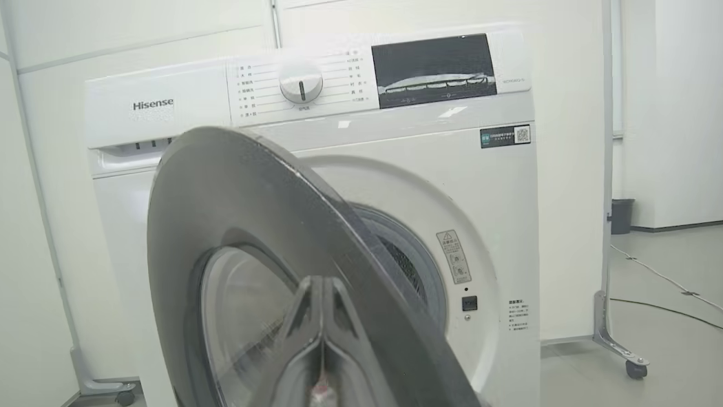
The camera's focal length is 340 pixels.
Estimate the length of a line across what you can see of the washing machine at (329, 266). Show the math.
Actual size ~ 59.4 cm
Opposite edges: (117, 281), (538, 253)
Size in the image = sqrt((538 - 117)**2 + (281 - 253)**2) = 422 px
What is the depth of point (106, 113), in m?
0.441
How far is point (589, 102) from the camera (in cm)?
95.6
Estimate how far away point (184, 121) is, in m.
0.437
